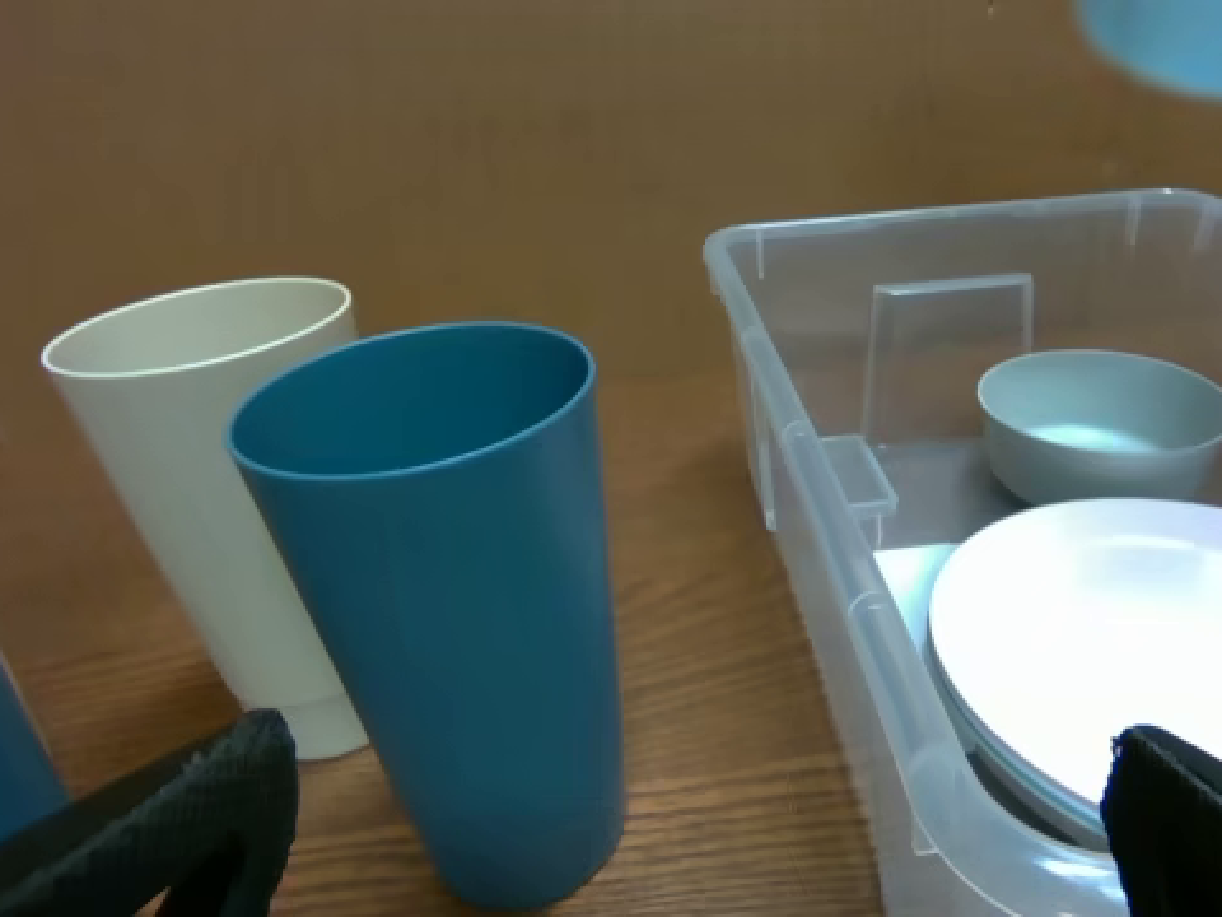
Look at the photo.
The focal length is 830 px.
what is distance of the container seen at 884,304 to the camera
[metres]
Around 0.459 metres.
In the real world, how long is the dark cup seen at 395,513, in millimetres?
Around 175 millimetres.
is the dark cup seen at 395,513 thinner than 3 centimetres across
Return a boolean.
False
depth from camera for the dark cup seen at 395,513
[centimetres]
Around 17.3 centimetres.
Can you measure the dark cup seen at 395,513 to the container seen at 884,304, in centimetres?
Around 34.3 centimetres.
